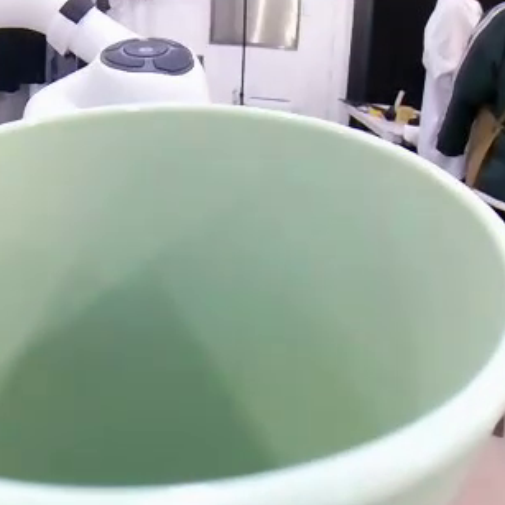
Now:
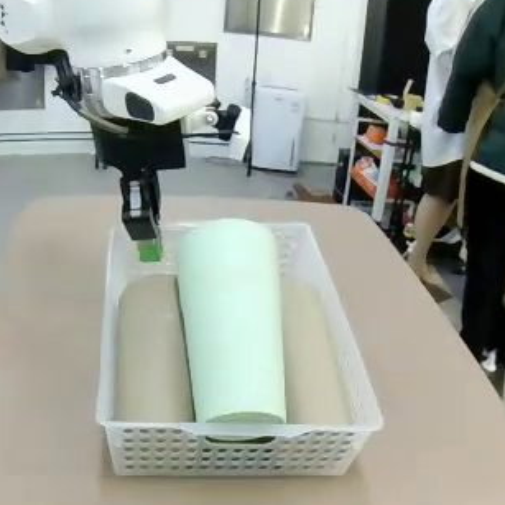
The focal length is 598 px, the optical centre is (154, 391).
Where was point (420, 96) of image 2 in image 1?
[413, 108]
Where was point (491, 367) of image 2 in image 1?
hidden
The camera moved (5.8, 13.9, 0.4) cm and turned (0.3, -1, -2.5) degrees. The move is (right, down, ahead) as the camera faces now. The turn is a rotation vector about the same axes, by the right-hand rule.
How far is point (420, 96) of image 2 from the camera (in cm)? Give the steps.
Match in image 1: (413, 108)
Lens distortion: too large to triangulate
Depth ≈ 259.0 cm
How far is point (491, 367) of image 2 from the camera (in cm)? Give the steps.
Match in image 1: hidden, so can't triangulate
Depth ≈ 198.9 cm
